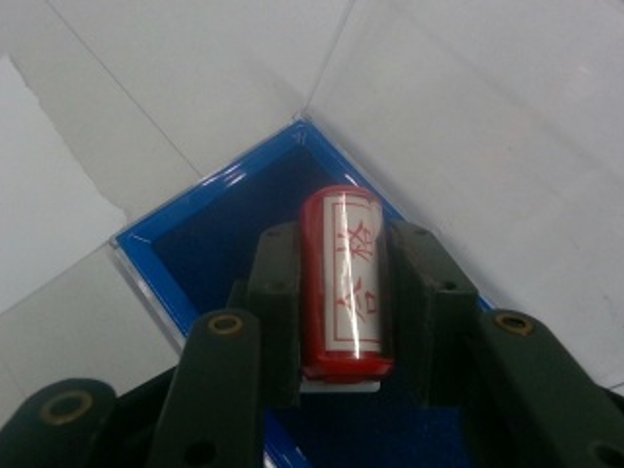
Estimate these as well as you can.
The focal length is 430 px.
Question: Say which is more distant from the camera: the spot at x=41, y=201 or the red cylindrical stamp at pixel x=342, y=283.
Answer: spot at x=41, y=201

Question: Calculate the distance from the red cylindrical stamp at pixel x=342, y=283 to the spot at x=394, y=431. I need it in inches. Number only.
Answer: 2.5

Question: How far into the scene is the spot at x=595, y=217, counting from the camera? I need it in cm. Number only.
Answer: 17.6

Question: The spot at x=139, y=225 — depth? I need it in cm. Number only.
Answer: 14.2

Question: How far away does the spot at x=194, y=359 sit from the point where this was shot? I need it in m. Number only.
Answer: 0.061

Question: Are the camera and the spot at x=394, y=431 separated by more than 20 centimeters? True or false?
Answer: false

